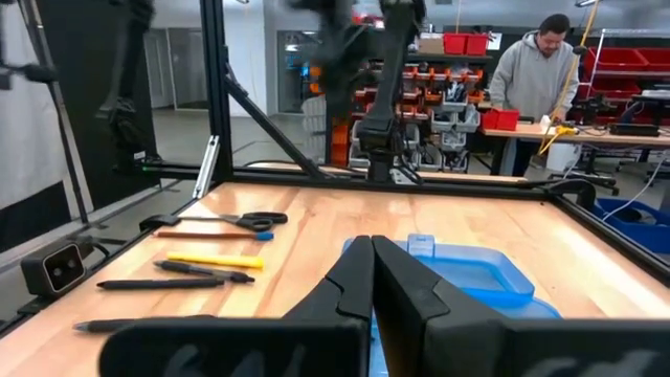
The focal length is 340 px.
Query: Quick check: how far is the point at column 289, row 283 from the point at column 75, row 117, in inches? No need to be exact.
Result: 106 in
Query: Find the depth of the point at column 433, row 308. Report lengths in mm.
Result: 61 mm
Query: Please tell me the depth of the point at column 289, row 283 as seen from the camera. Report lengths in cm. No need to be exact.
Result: 42 cm
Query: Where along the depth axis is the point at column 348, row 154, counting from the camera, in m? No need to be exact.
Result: 2.77 m
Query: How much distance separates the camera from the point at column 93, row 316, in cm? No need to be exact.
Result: 35 cm
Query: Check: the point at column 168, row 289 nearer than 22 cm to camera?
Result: no
